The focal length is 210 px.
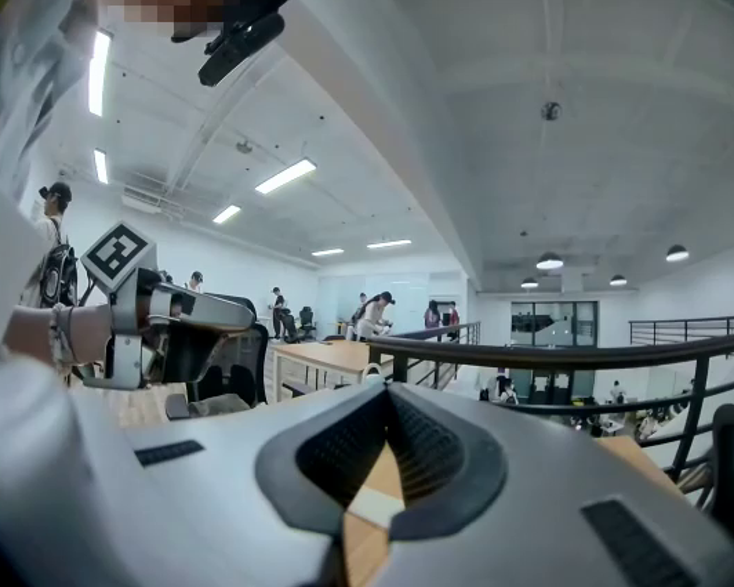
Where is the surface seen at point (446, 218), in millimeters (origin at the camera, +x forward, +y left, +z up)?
(2010, -836, 793)

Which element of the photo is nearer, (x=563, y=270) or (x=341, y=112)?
(x=341, y=112)

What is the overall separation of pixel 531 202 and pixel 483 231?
1387 mm

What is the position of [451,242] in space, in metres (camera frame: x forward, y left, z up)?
(2.637, -1.161, 0.700)

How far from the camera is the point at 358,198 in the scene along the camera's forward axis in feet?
14.249

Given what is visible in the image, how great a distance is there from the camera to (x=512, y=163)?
2.276 m

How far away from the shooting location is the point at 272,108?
6.860 feet

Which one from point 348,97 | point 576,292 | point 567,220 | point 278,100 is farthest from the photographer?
point 576,292

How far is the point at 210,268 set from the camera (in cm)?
458.8

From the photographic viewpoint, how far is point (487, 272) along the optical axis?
5.298 metres

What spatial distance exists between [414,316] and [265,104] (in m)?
5.138

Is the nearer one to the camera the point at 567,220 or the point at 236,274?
the point at 567,220

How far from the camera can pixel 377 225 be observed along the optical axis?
5.510m

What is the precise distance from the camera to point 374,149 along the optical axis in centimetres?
286.9

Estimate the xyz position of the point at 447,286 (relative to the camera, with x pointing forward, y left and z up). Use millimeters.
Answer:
(5088, -2082, 166)

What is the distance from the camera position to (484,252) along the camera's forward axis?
16.376 feet

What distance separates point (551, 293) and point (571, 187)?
3226mm

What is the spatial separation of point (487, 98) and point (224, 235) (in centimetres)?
598.6

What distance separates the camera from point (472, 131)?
1.999 meters

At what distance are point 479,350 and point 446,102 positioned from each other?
2611 mm

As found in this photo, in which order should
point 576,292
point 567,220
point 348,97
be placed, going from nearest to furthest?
point 348,97, point 567,220, point 576,292

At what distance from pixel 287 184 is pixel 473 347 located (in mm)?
4532
